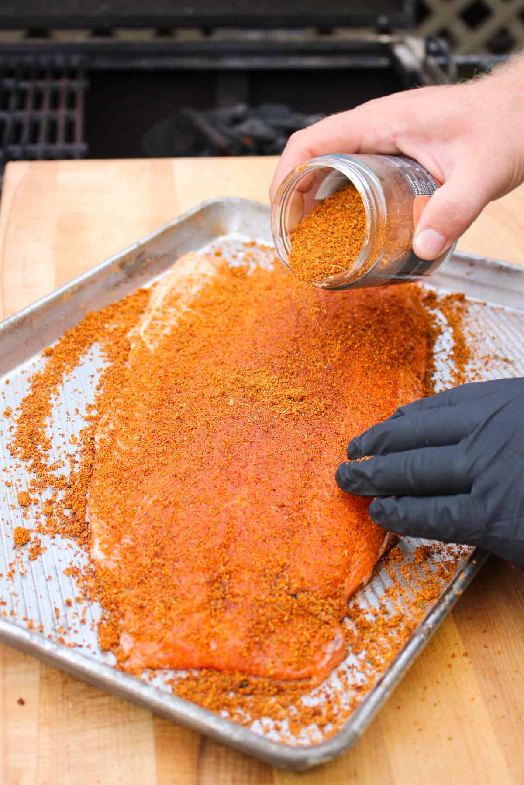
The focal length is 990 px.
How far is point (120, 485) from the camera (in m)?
0.534
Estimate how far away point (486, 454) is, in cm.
48.0
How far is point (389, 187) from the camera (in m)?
0.538
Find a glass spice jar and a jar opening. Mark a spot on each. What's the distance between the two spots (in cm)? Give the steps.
Glass spice jar: pixel (381, 207), depth: about 52.9 cm
Jar opening: pixel (312, 195), depth: about 58.7 cm
Difference in the image plane: about 3.8 cm
Depth difference = 58.7 - 52.9 = 5.8 cm
Straight-line distance = sqrt(difference in the image plane^2 + depth difference^2) = sqrt(3.8^2 + 5.8^2) = 6.9 cm
